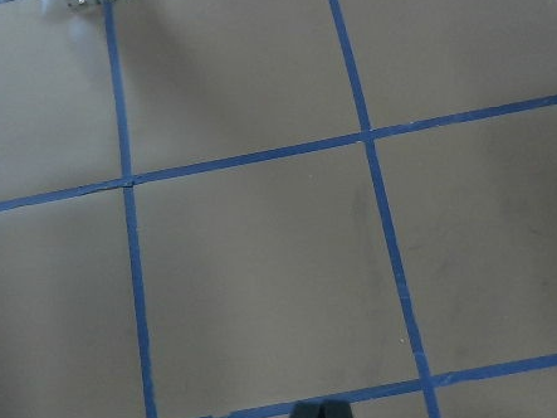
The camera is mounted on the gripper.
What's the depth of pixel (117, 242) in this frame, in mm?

Roughly 561 mm

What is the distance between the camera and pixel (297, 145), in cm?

Roughly 57.6 cm

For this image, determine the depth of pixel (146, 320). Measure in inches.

Roughly 21.2 in

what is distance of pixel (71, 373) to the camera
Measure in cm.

Roughly 52.9 cm

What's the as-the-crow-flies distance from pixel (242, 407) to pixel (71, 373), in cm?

Roughly 16.1 cm

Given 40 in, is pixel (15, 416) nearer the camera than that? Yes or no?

Yes

